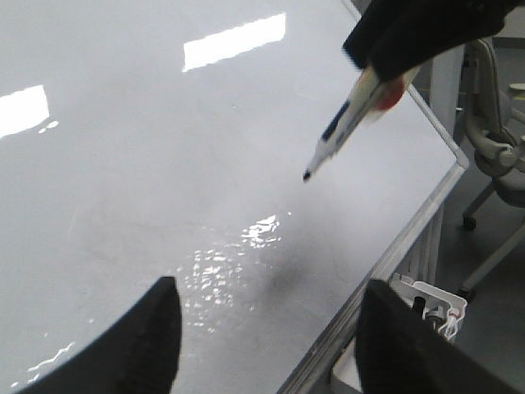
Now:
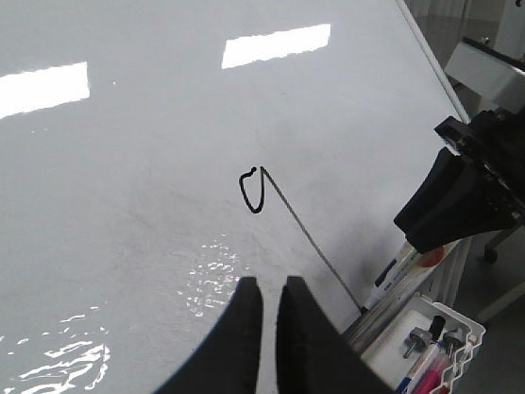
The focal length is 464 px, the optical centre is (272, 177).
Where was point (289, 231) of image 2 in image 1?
[255, 241]
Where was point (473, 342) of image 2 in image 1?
[456, 315]
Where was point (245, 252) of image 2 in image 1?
[214, 270]
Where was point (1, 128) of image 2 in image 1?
out of view
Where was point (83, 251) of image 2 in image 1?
[44, 297]
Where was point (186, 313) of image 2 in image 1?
hidden
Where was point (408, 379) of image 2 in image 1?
hidden
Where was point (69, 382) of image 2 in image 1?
out of view
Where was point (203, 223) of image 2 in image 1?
[166, 248]
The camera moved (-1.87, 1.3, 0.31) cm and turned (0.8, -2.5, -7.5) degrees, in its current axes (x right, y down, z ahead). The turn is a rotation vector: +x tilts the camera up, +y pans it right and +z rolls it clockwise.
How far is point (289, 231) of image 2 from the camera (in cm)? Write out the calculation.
Same point in image 1: (255, 241)
Lens distortion: small
Without the rotation = (255, 241) rotated by (-0.8, 2.5, 7.5) degrees = (267, 246)
Parallax in x = 267 - 289 = -22 px
Pixels from centre = 267 - 272 = -5 px
Depth = (focal length · move right - pixels from centre · move ahead) / parallax = (464 · (-1.87) - (-5) · 0.31) / (-22) = (-867.68 - (-1.55)) / (-22) = -866.13 / (-22) = 39.4 cm
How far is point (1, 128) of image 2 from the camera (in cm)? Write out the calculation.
Same point in image 1: out of view, so can't triangulate
Depth by eye ≈ 27.6 cm
